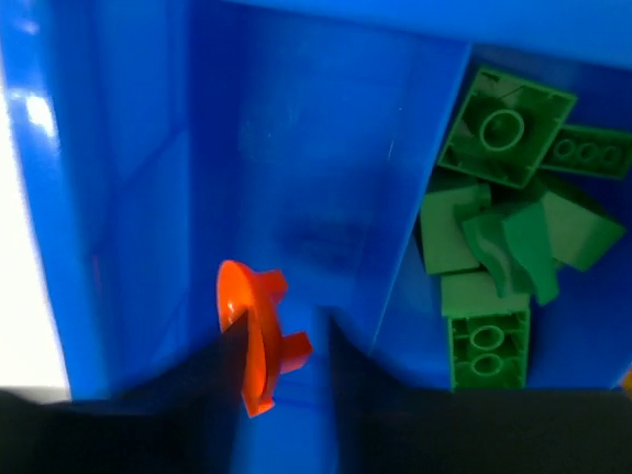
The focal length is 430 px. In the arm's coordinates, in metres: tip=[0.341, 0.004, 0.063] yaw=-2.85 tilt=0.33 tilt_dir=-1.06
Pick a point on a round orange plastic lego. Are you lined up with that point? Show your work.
Round orange plastic lego: pixel (245, 290)
Spot straight below the gripper: (286, 315)
Error right in the image ≈ -0.012 m
Error up in the image ≈ 0.012 m
Image right, in the arm's axes = (cos(yaw), sin(yaw)) = (cos(-2.85), sin(-2.85)) = (-0.958, -0.287)
Image up, in the arm's axes = (-sin(yaw), cos(yaw)) = (0.287, -0.958)
Move = error right × image right + error up × image up = -0.012 × (-0.958, -0.287) + 0.012 × (0.287, -0.958) = (0.015, -0.008) m
New position = tip + move = (0.341, 0.004) + (0.015, -0.008) = (0.356, -0.004) m
Length of the move = √(0.015² + (-0.008)²) = 0.017 m
Lined up (within 0.02 m)? 0.017 < 0.02, so yes
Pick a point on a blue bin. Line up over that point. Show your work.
Blue bin: pixel (195, 134)
Spot straight below the gripper: (286, 315)
Error right in the image ≈ -0.041 m
Error up in the image ≈ 0.048 m
Image right, in the arm's axes = (cos(yaw), sin(yaw)) = (cos(-2.85), sin(-2.85)) = (-0.958, -0.287)
Image up, in the arm's axes = (-sin(yaw), cos(yaw)) = (0.287, -0.958)
Move = error right × image right + error up × image up = -0.041 × (-0.958, -0.287) + 0.048 × (0.287, -0.958) = (0.053, -0.034) m
New position = tip + move = (0.341, 0.004) + (0.053, -0.034) = (0.394, -0.030) m
Length of the move = √(0.053² + (-0.034)²) = 0.063 m
Lined up already (within 0.02 m)? 0.063 ≥ 0.02, so no
